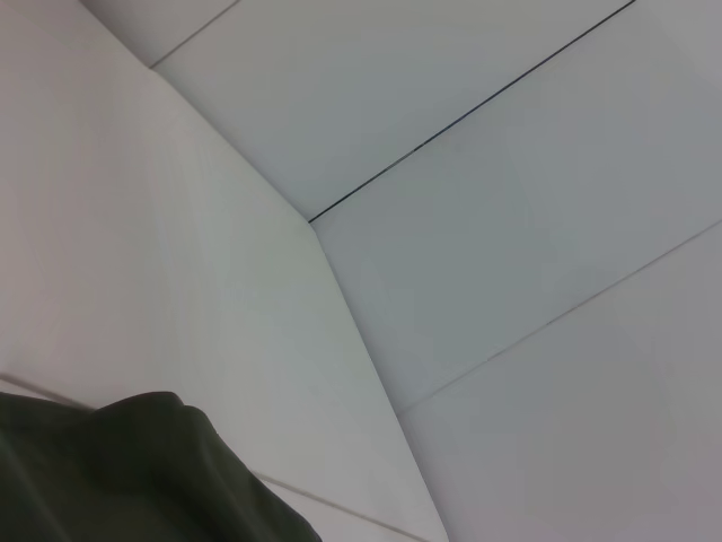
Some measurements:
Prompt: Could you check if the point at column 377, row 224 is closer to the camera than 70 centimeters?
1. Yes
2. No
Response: 2. No

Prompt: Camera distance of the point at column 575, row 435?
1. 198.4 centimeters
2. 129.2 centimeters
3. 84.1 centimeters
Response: 3. 84.1 centimeters

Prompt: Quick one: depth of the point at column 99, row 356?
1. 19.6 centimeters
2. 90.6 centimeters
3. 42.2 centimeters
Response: 3. 42.2 centimeters

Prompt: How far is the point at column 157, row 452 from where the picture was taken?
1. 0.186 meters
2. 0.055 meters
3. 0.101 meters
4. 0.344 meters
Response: 4. 0.344 meters

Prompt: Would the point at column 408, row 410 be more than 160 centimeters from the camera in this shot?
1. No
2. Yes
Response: 1. No

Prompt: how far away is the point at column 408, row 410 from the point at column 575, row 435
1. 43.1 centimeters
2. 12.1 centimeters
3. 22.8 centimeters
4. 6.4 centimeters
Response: 3. 22.8 centimeters

